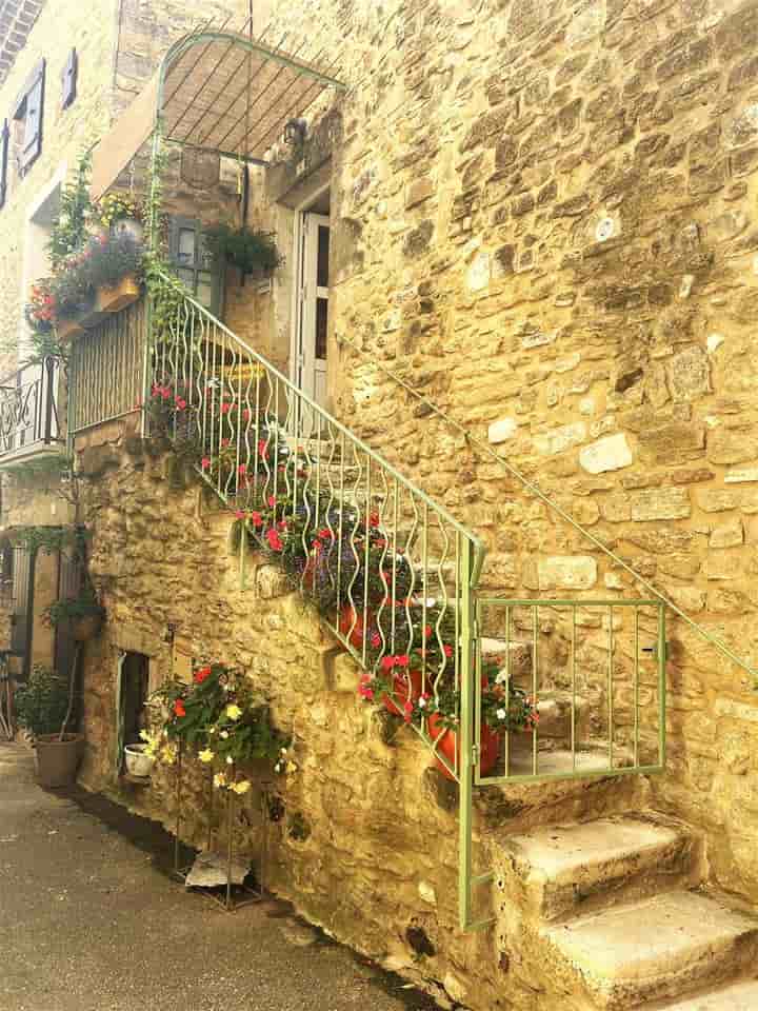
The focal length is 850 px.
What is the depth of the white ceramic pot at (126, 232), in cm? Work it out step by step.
Edges: (113, 227), (143, 236)
Real size ~ 21.7 cm
Apparent size = sqrt((143 - 113)**2 + (236 - 227)**2) = 31 px
Depth = focal length * real size / apparent size = 850 * 21.7 / 31 = 595.0 cm
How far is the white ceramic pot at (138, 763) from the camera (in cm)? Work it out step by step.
Edges: (138, 743), (138, 779)
Real size ~ 24.1 cm
Apparent size = 779 - 743 = 36 px
Depth = focal length * real size / apparent size = 850 * 24.1 / 36 = 569.0 cm
